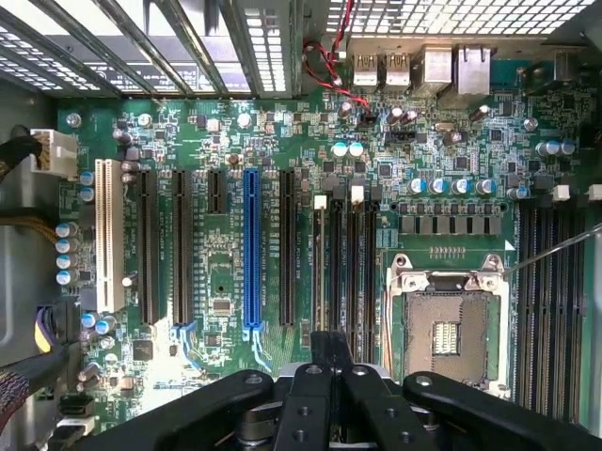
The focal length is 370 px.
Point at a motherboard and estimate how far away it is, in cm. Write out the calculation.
Location: (261, 223)
Edge pixels: (75, 263), (524, 229)
Span in the image = √((524 - 75)² + (263 - 229)²) = 450 px
Actual span ≈ 26.9 cm
Distance from the camera = focal length × actual span / span in the image = 370 × 26.9 / 450 = 22.1 cm
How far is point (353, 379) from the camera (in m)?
0.106
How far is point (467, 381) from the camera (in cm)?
22.3
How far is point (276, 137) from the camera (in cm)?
21.9
